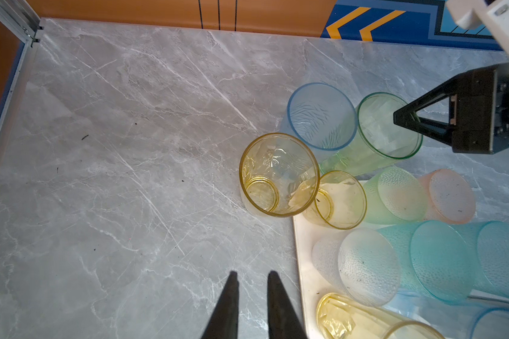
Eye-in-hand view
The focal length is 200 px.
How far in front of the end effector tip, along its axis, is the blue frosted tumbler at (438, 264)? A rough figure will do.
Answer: 0.09 metres.
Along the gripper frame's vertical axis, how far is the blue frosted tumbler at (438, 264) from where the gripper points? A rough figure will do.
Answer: Down: 0.10 metres.
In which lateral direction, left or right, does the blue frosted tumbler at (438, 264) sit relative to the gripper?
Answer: Right.
